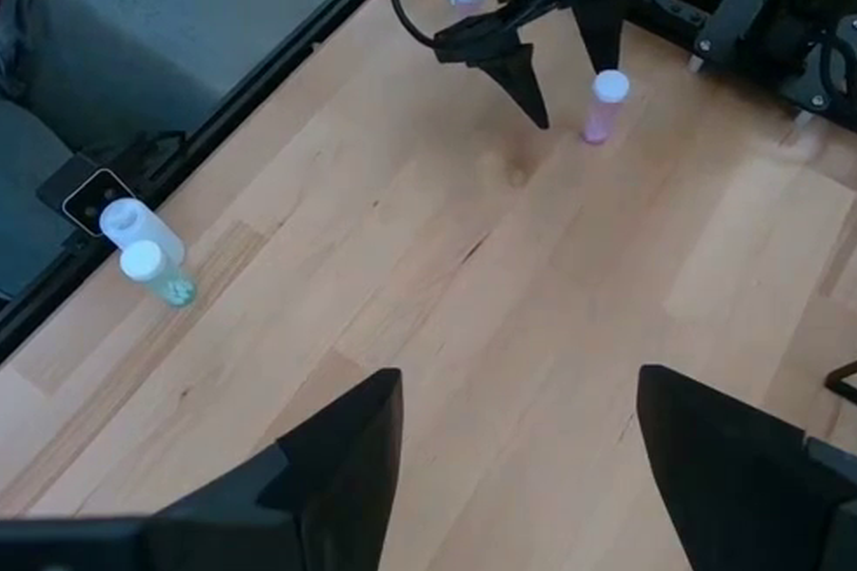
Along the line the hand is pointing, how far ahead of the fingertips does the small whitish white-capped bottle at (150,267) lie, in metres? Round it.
0.25 metres

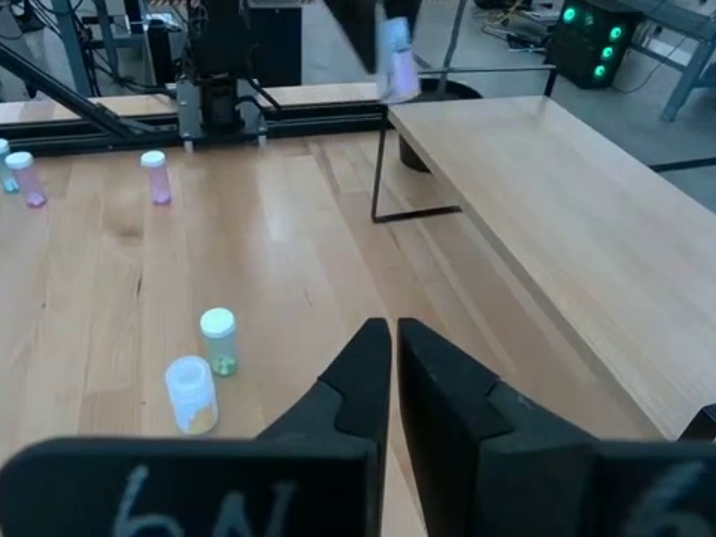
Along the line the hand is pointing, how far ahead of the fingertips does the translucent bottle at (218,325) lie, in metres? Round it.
0.25 metres

